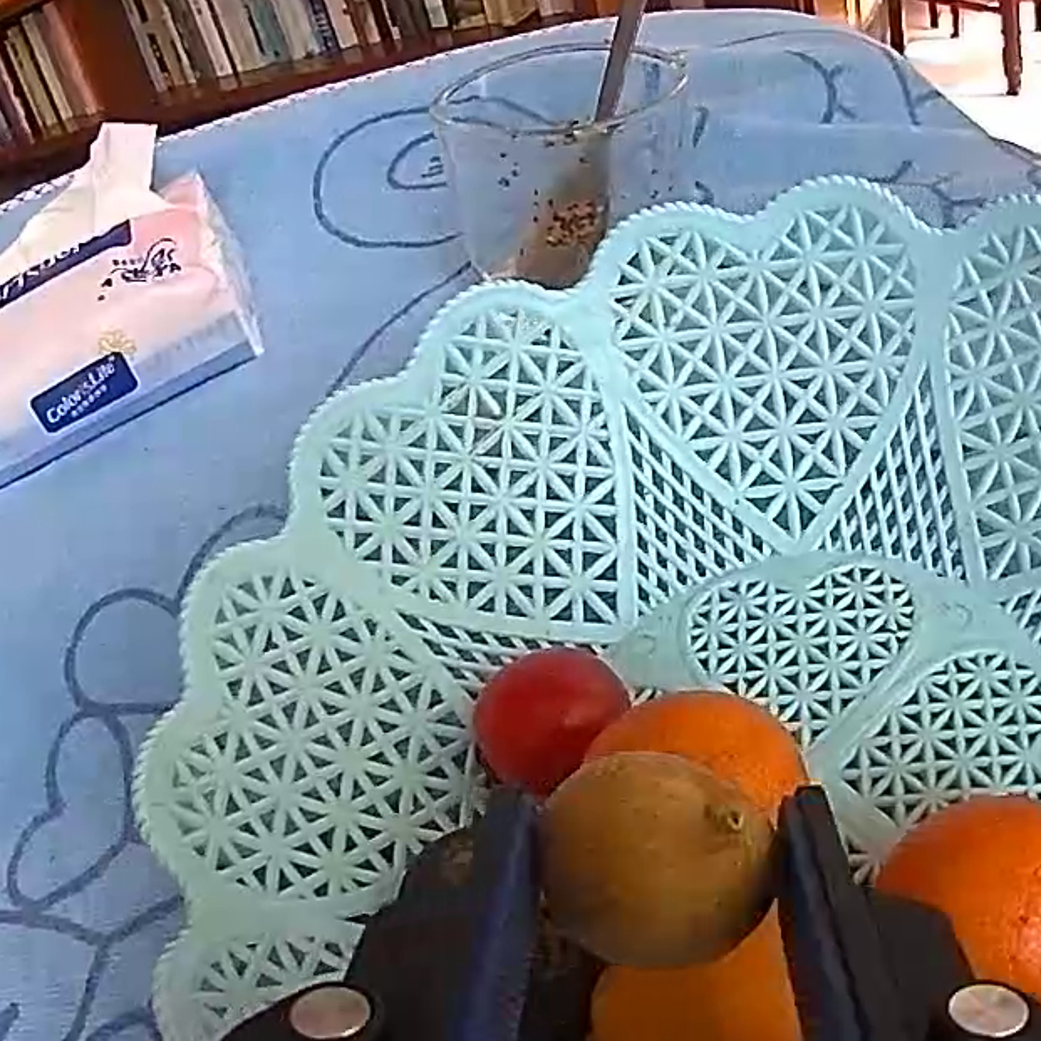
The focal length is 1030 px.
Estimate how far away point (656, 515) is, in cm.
22.6
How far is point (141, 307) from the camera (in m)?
0.305
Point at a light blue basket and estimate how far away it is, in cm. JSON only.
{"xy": [991, 503], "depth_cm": 20.3}
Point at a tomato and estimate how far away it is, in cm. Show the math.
Location: (543, 708)
Edge pixels: (489, 767), (597, 659)
Span in the image = √((597 − 489)² + (767 − 659)²) = 153 px
Real span ≈ 2.8 cm
Distance = focal length × real span / span in the image = 1030 × 2.8 / 153 = 18.8 cm
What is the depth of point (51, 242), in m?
0.318
